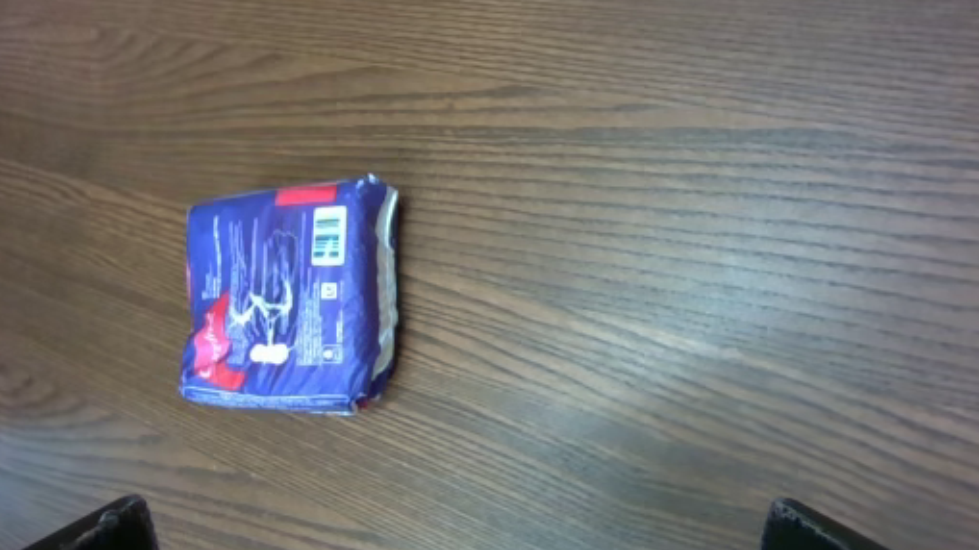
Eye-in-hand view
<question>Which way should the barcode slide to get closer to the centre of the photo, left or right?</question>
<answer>Right.</answer>
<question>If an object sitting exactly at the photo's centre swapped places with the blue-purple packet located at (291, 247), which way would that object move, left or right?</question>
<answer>Left.</answer>
